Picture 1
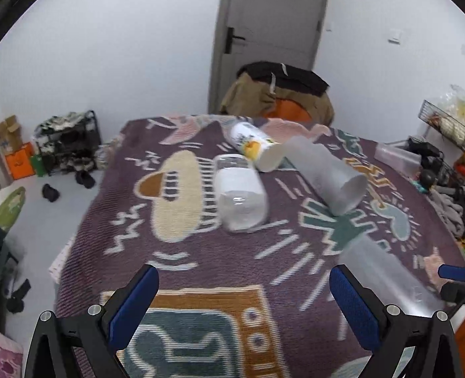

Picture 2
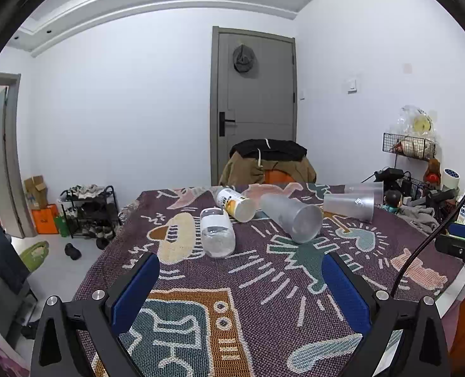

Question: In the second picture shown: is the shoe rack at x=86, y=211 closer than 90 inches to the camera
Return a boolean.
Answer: True

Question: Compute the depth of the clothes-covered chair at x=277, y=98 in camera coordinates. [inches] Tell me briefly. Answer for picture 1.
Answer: The range from the camera to the clothes-covered chair at x=277, y=98 is 40.0 inches.

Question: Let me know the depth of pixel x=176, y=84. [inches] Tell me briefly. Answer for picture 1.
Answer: The depth of pixel x=176, y=84 is 57.7 inches.

